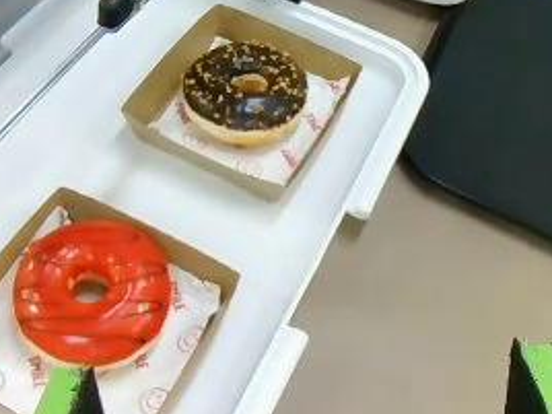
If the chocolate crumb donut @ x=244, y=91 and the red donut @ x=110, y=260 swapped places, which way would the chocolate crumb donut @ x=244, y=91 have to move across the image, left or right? left
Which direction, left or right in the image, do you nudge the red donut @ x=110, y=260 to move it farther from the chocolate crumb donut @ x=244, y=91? left
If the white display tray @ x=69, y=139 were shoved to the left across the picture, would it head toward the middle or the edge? the edge
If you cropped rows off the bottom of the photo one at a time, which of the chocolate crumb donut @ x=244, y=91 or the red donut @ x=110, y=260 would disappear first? the red donut
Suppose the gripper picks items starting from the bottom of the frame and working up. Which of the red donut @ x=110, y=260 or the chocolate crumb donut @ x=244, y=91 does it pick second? the chocolate crumb donut
